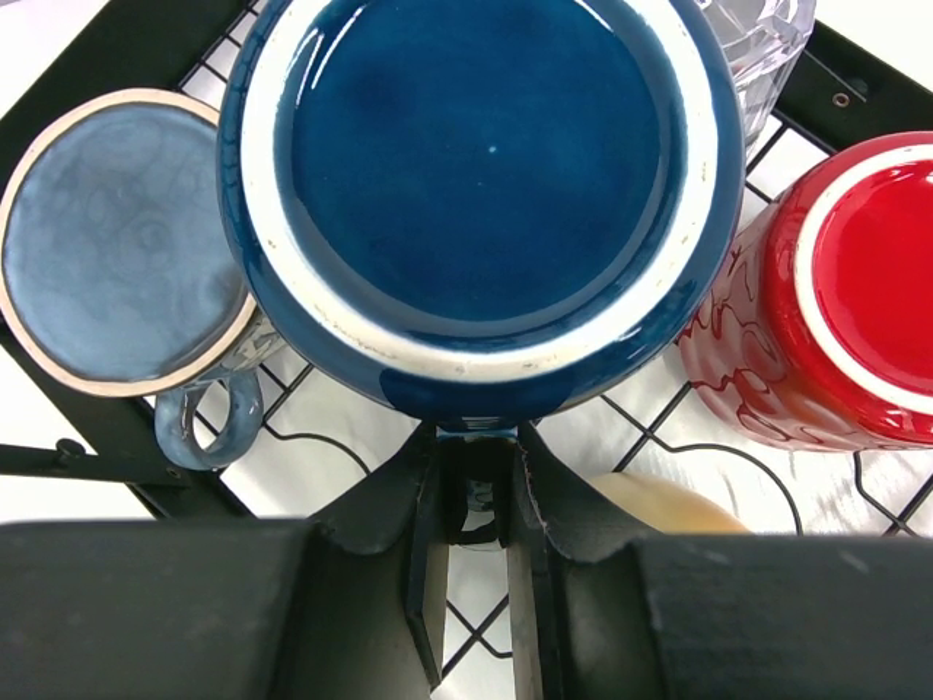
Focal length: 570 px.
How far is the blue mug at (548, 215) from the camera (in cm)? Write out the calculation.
Physical size ≈ 7.5 cm
Edge pixels: (223, 215), (736, 215)
Size in pixels = 736 − 223 = 513 px
Distance from the camera = focal length × physical size / size in pixels = 570 × 7.5 / 513 = 8.3 cm
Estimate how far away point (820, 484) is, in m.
0.217
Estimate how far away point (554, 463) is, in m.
0.104
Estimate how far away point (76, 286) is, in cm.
17.2
